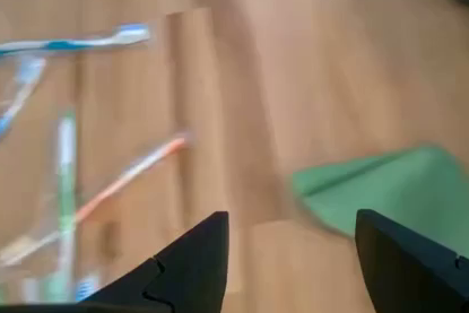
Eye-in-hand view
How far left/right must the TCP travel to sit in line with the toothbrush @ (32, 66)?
left by 25.1cm
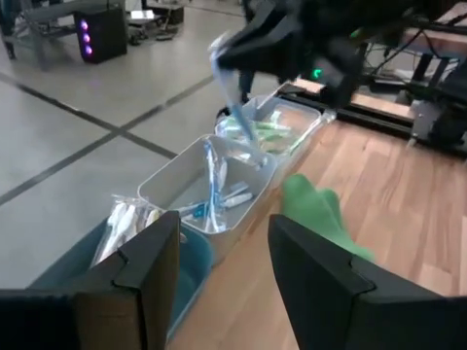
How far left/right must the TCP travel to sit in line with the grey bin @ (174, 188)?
left by 4.8cm
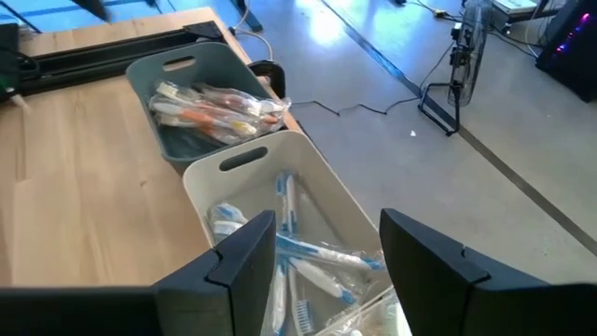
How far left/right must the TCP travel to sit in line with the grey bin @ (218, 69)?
left by 13.9cm
